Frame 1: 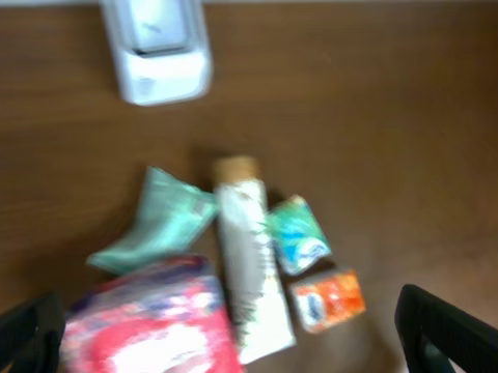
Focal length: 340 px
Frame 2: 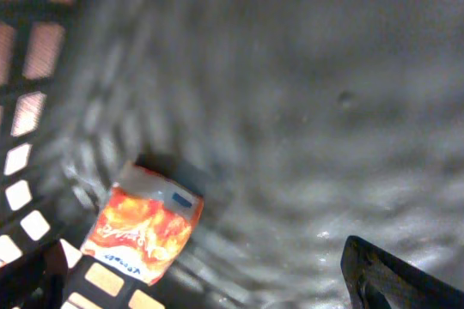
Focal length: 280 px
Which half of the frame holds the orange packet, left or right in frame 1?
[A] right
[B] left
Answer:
A
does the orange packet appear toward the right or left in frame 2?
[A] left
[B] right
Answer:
A
